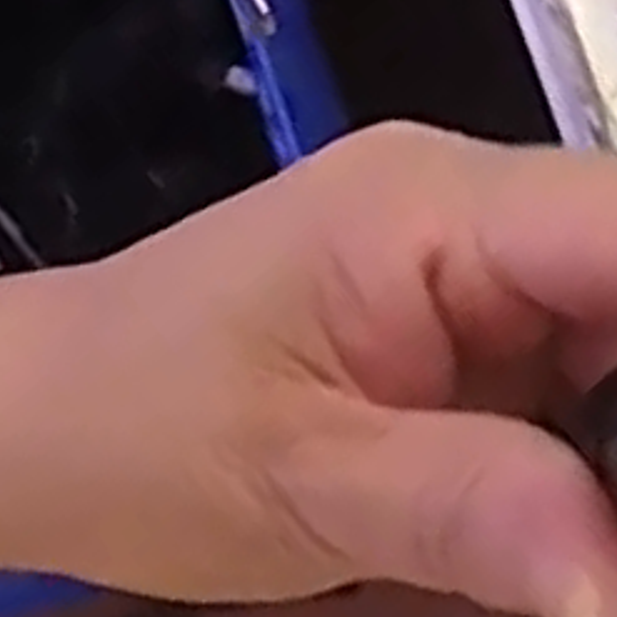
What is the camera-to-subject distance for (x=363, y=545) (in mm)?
196

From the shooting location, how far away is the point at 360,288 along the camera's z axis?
19.7cm

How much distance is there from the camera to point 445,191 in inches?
7.67

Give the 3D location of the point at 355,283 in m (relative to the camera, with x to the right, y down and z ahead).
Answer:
(0.006, -0.003, 0.197)

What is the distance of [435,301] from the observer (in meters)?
0.197

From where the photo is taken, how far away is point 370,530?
194mm

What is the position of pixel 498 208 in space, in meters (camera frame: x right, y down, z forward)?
(0.023, -0.012, 0.192)

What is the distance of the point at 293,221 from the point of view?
204 millimetres

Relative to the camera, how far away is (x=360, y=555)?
196mm

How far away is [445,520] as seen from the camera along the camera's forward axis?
188mm

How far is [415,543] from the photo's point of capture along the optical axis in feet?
0.628
